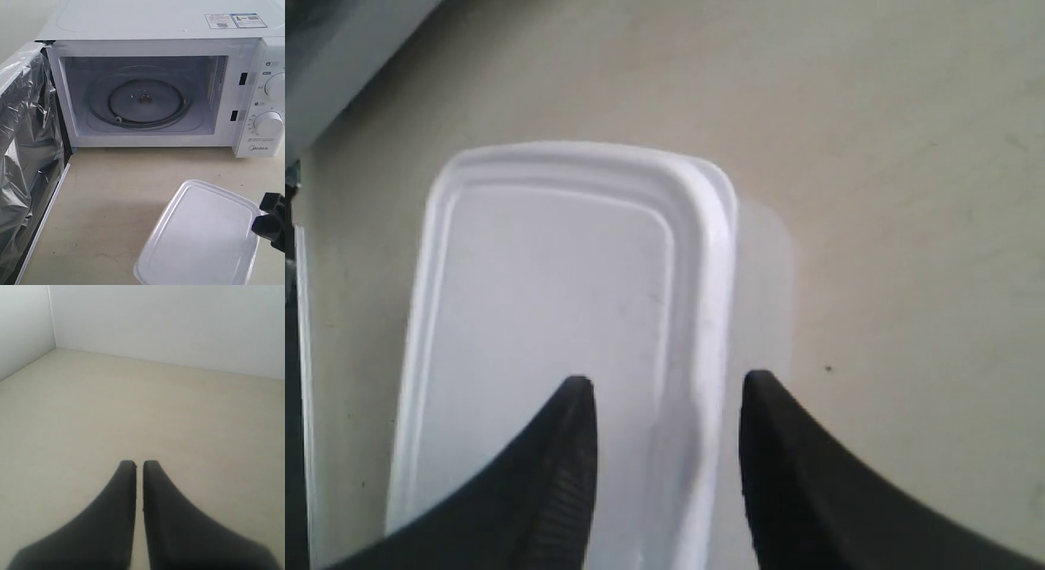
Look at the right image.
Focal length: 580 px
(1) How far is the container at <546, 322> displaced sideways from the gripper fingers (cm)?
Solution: 3.7 left
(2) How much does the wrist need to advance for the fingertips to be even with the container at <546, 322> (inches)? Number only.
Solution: 2.5
